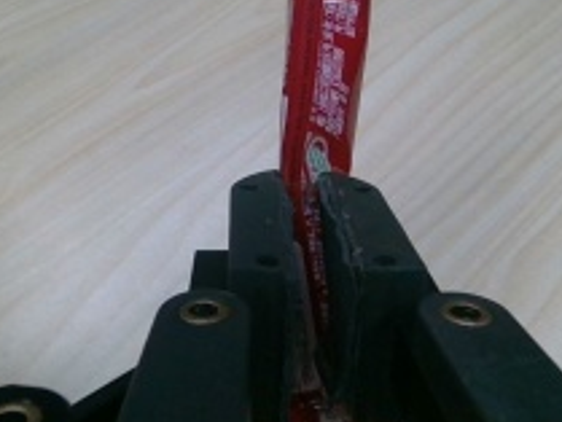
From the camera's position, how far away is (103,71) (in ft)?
0.869

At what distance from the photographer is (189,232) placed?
8.89 inches

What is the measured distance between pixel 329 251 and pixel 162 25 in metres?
0.219

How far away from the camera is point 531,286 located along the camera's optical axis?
0.219 metres

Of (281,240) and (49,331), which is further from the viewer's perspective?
(49,331)

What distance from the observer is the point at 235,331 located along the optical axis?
0.228 ft

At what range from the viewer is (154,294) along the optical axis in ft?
0.699

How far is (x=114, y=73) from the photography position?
264 millimetres

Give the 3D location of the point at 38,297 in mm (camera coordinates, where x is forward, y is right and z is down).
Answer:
(211, -89, 32)

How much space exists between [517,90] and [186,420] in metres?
0.250

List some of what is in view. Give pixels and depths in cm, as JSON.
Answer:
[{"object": "red sachet stick", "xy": [329, 44], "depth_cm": 10.8}]

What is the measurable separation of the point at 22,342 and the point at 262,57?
15.9 centimetres

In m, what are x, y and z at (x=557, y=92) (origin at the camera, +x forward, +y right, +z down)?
(0.264, 0.123, -0.053)

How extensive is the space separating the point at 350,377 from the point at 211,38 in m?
0.224

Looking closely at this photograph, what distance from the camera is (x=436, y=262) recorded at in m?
0.222

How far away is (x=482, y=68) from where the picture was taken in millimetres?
271

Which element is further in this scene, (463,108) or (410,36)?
(410,36)

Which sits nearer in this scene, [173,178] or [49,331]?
[49,331]
